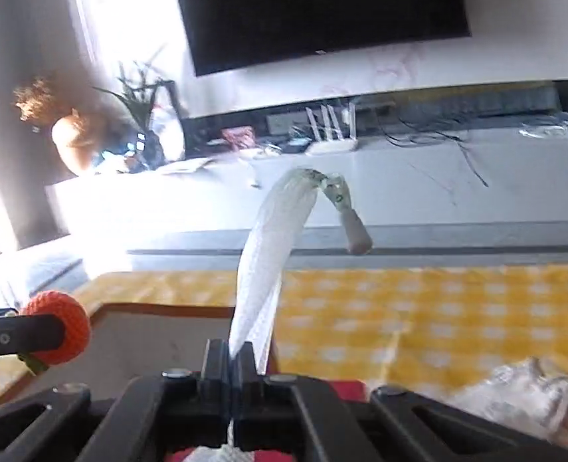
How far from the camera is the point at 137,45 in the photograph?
2.224 meters

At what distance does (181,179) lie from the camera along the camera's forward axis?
2150 mm

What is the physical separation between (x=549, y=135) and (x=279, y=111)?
3.711 feet

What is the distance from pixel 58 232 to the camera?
2635 millimetres

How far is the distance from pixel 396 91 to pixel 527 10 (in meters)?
0.638

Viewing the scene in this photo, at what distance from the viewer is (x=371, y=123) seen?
79.21 inches

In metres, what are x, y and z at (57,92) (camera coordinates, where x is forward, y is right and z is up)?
(2.346, -1.172, 0.735)

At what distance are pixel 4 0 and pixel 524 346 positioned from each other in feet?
9.678

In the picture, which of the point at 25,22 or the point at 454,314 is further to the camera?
the point at 25,22

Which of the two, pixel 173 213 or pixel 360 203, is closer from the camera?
pixel 360 203

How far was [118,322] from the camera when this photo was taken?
1.785ft

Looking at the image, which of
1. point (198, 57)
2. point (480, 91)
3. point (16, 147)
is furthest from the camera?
point (16, 147)

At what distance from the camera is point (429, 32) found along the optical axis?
5.470 feet

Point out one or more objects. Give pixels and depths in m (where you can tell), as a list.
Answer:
- yellow checked cloth [505,312]: 0.570 m
- white mesh bag [266,265]

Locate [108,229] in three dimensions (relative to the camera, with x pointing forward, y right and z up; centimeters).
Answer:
(242.0, -88.6, 0.8)

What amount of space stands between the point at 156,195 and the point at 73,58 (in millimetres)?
945

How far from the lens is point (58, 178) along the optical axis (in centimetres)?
261.4

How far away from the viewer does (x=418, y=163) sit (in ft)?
5.720
